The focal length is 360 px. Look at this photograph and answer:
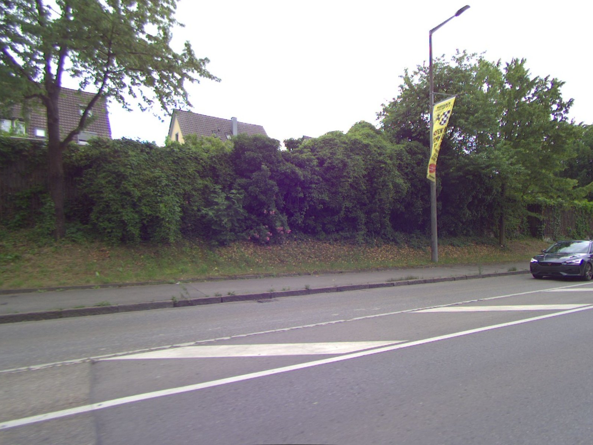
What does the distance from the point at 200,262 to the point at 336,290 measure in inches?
184

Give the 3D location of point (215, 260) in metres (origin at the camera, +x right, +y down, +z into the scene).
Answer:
(-2.79, 1.26, 12.54)

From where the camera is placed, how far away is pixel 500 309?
7227 millimetres

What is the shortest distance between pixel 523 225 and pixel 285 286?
26.2 metres

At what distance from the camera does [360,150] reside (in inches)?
656

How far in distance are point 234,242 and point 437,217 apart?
12557mm

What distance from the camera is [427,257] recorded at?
57.0ft

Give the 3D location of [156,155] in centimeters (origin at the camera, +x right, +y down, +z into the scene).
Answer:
(-500, -230, 1302)

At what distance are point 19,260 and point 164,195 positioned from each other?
4355mm

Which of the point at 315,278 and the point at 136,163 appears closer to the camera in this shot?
the point at 315,278

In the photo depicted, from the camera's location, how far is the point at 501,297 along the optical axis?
8.50m

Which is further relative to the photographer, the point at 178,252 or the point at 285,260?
the point at 285,260

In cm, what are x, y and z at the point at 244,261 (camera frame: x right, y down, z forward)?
(-185, 133, 1303)

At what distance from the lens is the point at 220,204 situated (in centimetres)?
1329

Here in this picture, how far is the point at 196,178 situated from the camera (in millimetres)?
13404

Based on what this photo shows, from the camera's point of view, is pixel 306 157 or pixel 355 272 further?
pixel 306 157

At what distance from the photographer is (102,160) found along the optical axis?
12.2 metres

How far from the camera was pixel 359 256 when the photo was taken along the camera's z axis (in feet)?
51.8

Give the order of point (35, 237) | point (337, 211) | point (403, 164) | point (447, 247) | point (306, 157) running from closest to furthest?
1. point (35, 237)
2. point (306, 157)
3. point (337, 211)
4. point (403, 164)
5. point (447, 247)

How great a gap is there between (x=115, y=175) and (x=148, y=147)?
1.65m

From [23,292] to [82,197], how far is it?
5.06 metres

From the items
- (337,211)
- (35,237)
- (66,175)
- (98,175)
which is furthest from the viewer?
(337,211)

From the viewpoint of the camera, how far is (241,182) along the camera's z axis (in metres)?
13.9
